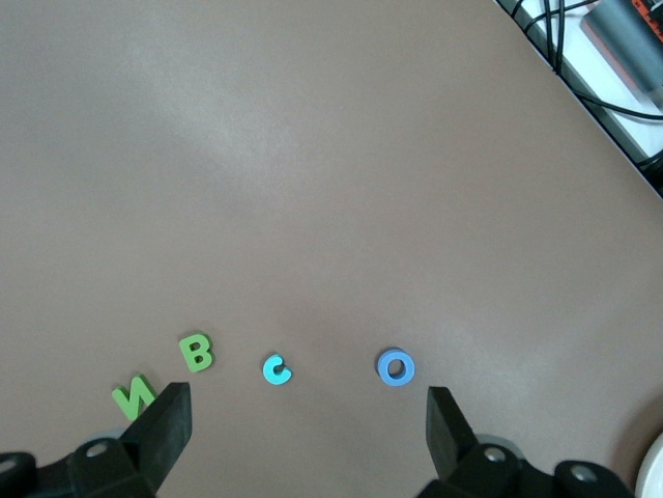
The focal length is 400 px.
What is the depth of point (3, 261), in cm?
34.6
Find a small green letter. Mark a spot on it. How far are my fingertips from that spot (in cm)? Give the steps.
Where the fingertips would meet: pixel (309, 405), depth ≈ 16.4 cm
Small green letter: pixel (197, 347), depth ≈ 35.9 cm
Forward = object depth − fingertip depth = 35.9 − 16.4 = 19.5 cm
Right of the fingertips ≈ -11.3 cm
Down from the fingertips ≈ 2.2 cm
Total distance = √(forward² + right² + down²) = √(19.5² + (-11.3)² + 2.2²) = 22.6 cm
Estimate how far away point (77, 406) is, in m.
0.36
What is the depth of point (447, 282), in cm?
37.1
